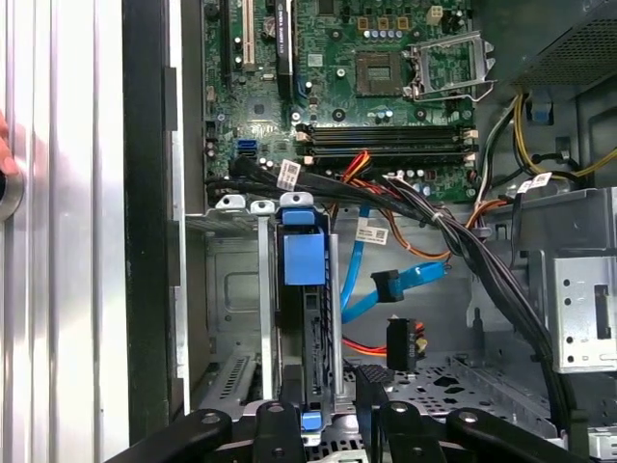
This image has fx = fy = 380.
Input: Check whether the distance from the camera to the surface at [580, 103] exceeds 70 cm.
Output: no
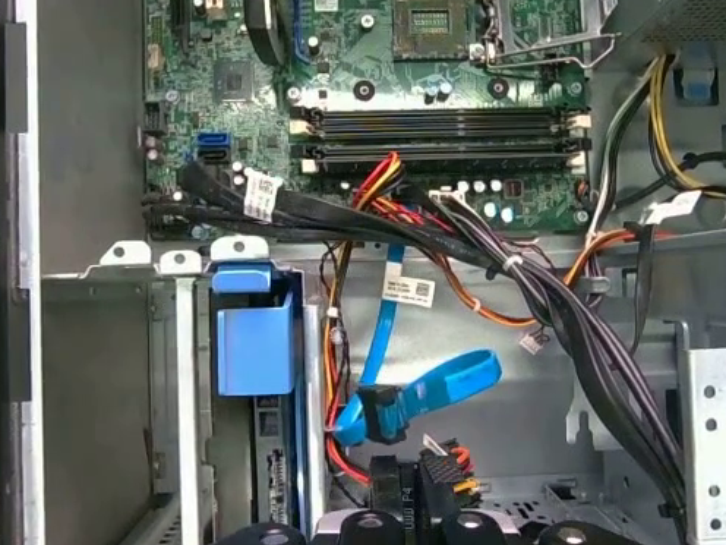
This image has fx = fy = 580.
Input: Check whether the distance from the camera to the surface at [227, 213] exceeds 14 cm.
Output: yes
